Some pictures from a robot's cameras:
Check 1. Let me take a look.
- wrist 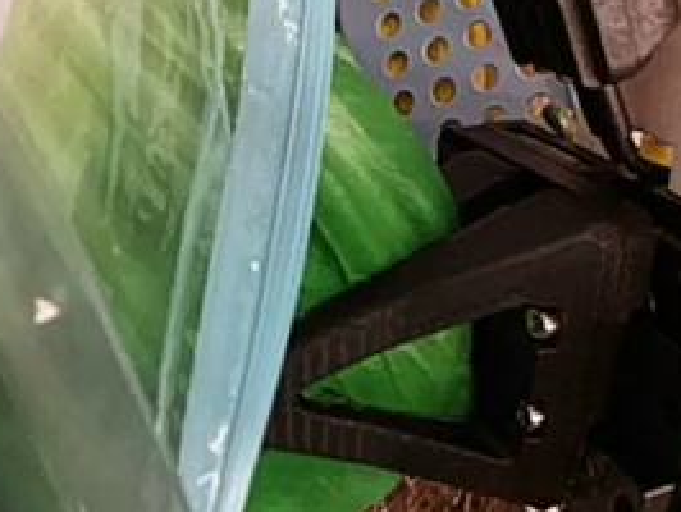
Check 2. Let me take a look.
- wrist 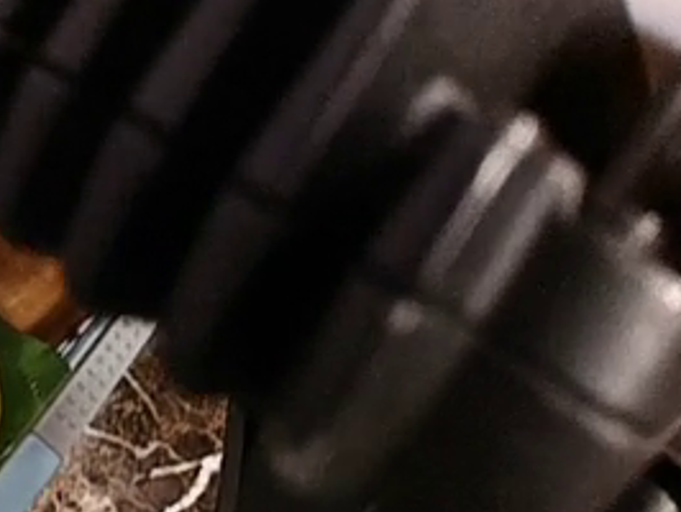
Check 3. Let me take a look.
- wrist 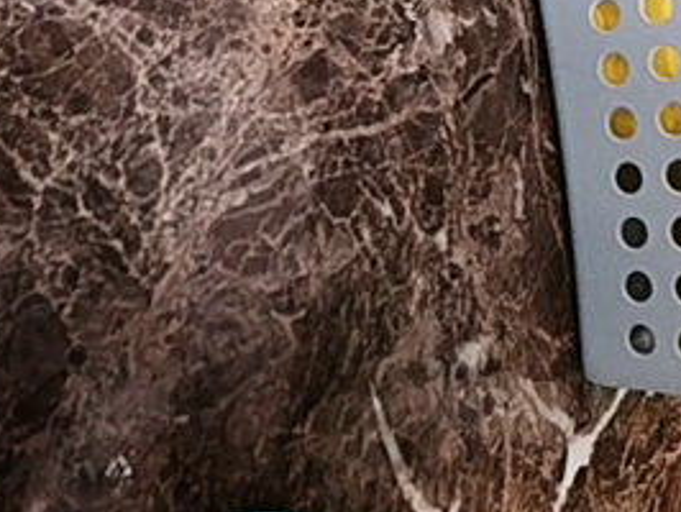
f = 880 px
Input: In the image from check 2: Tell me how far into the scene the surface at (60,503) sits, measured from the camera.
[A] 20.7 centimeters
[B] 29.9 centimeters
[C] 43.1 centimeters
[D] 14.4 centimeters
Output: B
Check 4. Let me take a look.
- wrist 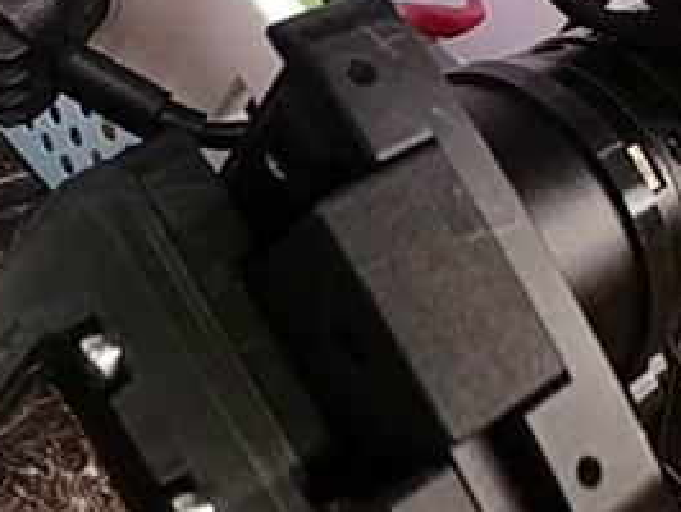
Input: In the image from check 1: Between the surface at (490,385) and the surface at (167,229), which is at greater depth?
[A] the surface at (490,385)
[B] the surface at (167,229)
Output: A
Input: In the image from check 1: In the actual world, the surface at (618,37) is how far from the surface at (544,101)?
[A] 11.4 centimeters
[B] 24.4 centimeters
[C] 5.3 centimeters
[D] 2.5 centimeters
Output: A
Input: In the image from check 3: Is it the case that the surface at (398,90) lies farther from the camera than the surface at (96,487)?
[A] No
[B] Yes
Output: B
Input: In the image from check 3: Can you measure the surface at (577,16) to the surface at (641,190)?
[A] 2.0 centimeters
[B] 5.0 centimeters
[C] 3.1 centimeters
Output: B
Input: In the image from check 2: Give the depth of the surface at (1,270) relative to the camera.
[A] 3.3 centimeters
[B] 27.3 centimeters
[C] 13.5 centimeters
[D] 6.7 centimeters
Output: B
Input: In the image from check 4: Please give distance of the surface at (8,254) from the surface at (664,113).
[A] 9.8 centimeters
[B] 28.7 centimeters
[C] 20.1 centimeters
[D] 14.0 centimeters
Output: A
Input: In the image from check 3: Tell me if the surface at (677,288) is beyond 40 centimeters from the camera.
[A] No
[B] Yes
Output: A
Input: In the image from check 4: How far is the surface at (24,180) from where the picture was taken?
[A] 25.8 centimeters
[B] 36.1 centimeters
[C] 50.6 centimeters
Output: B
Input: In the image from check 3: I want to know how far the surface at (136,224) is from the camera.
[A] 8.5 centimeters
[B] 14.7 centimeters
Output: B
